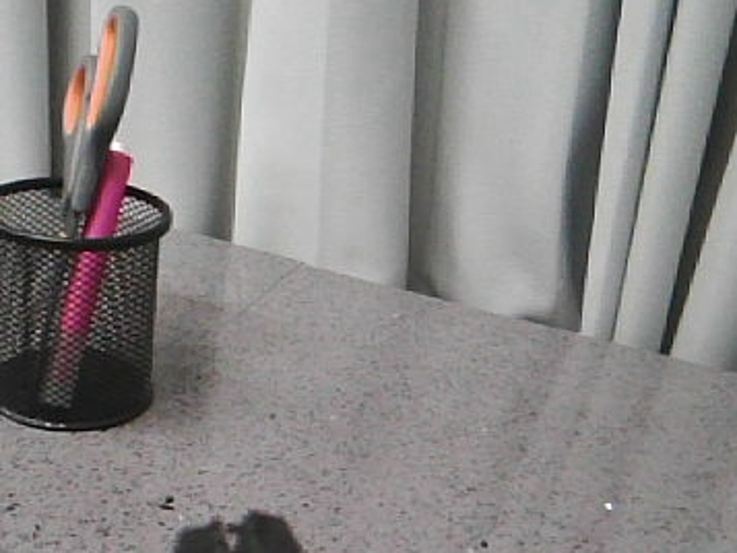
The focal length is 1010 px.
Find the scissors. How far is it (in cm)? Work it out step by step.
Pixel: (100, 85)
Edges: (62, 203), (125, 7)
Size in the image = √((125 - 62)² + (203 - 7)²) = 206 px
Actual size ≈ 9.8 cm
Distance = focal length · actual size / size in the image = 1010 · 9.8 / 206 = 48.0 cm
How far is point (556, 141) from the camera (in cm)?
64.0
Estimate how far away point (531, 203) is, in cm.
66.3
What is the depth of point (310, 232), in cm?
68.9
